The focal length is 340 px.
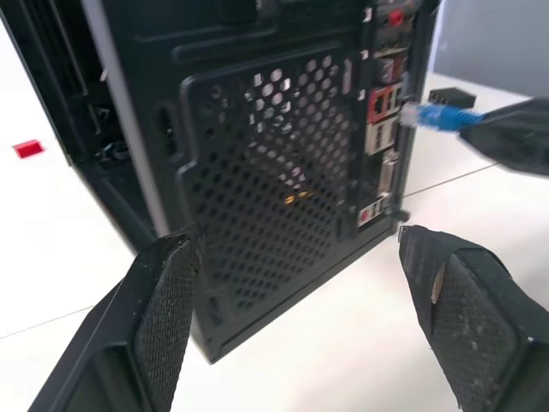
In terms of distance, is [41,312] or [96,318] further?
[41,312]

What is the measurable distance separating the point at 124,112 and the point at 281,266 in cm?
13.0

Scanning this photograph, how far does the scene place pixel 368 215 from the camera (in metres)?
0.260

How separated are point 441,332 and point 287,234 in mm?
132

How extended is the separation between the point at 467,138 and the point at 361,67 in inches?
2.66

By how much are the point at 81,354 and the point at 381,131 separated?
0.691 ft

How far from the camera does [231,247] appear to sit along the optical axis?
0.178 metres

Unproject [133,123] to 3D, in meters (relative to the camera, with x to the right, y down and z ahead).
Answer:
(-0.052, -0.032, 0.125)

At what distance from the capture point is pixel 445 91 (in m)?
0.555

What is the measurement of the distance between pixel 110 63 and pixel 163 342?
0.096 metres

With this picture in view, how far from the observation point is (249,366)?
0.683ft

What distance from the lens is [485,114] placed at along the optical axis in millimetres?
168

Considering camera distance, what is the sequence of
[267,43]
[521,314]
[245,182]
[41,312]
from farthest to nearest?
[41,312] > [245,182] > [267,43] > [521,314]

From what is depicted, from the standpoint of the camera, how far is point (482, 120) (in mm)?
164

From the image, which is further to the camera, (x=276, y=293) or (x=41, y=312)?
(x=41, y=312)

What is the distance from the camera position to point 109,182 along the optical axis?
368 mm

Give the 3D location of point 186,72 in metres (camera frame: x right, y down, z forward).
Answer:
(-0.034, -0.052, 0.129)

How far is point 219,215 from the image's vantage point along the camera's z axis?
16.5 centimetres

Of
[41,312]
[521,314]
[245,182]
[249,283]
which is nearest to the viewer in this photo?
[521,314]

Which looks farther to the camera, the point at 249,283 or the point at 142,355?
the point at 249,283

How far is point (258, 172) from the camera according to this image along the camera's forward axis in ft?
0.561

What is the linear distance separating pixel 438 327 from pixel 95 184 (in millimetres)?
366

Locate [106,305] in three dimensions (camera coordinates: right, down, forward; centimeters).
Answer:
(-3.2, 1.9, 6.5)
